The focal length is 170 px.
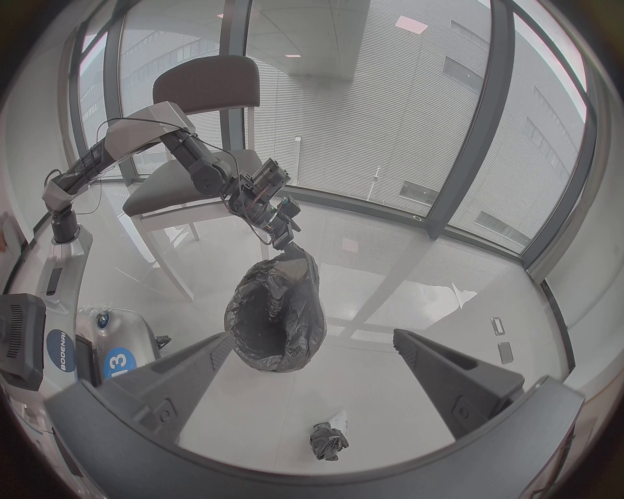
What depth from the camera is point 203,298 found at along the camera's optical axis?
0.580 meters

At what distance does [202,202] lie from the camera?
13.56 inches

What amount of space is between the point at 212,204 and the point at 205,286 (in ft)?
1.428

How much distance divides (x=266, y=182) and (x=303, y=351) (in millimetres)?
323

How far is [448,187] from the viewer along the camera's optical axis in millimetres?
899

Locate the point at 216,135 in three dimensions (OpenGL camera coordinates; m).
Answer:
(-0.676, 0.791, -0.935)

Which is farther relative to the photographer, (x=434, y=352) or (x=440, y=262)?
(x=440, y=262)

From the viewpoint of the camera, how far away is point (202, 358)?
0.181 ft

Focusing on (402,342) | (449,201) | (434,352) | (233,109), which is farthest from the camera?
(449,201)

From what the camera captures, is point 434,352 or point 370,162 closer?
point 434,352

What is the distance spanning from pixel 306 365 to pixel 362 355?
0.200 m

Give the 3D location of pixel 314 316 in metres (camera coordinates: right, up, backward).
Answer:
(0.004, -0.148, -0.354)

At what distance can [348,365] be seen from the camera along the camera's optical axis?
0.488 metres

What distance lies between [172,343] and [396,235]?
127.8cm

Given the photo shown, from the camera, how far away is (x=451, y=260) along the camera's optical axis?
940mm

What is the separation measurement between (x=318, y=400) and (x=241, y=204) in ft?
1.881

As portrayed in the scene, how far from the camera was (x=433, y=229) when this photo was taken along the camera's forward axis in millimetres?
1054

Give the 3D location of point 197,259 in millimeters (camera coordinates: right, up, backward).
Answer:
(-555, -47, -705)

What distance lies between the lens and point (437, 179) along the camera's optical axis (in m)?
0.940

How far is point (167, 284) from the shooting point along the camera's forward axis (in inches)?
23.11

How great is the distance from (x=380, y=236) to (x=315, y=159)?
2.151 feet

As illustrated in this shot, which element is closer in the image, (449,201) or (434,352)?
(434,352)

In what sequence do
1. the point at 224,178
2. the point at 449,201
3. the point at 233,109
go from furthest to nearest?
the point at 449,201 → the point at 233,109 → the point at 224,178
